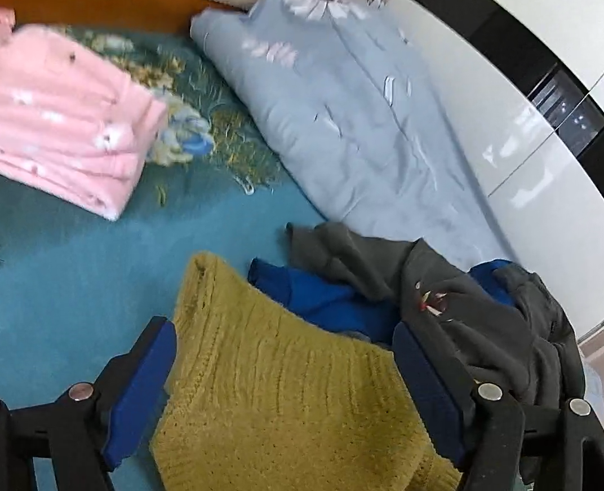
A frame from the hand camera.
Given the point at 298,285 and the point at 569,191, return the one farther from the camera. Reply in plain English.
Looks like the point at 569,191.
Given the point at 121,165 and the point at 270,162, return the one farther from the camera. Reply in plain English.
Looks like the point at 270,162.
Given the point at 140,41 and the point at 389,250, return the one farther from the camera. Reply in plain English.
Looks like the point at 140,41.
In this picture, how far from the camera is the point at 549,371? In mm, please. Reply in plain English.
Maybe 363 mm.
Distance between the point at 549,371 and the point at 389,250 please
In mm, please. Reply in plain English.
roughly 305 mm
